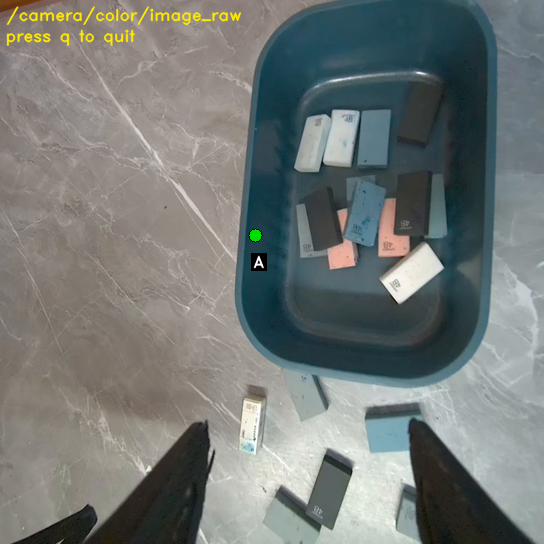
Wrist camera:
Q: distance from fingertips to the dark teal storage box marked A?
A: Approx. 0.160 metres
